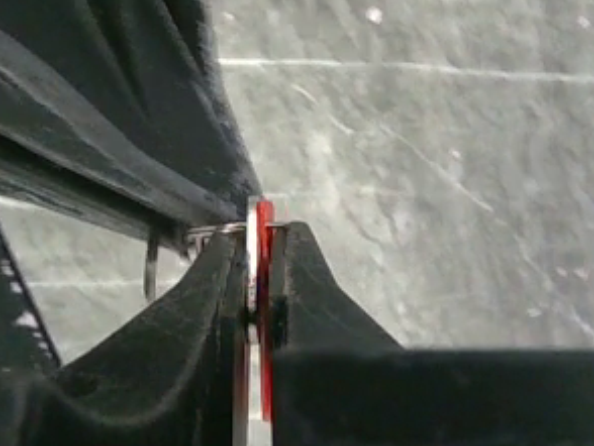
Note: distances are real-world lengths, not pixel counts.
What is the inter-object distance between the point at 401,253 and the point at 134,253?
0.513 ft

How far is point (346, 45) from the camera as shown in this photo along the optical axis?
1.386 feet

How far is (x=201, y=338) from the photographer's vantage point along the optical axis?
0.289ft

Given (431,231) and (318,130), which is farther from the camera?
(431,231)

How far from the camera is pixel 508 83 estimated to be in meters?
0.456

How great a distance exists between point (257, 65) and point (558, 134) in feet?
0.633

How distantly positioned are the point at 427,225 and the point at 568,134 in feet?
0.340

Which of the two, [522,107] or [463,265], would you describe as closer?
[522,107]

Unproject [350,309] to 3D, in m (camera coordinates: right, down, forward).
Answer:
(0.006, 0.010, 0.096)

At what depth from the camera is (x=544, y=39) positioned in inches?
17.79

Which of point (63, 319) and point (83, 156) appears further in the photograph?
point (63, 319)

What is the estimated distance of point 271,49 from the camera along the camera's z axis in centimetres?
41.3

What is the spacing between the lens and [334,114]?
0.435m

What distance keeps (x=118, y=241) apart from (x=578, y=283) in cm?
29.6

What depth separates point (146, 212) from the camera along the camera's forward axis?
14.9 centimetres

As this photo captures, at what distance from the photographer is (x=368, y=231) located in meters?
0.468

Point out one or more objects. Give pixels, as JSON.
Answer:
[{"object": "red key", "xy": [263, 319]}, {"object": "ring", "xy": [152, 259]}]

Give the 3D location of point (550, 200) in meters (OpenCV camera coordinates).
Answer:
(0.157, -0.014, 0.494)
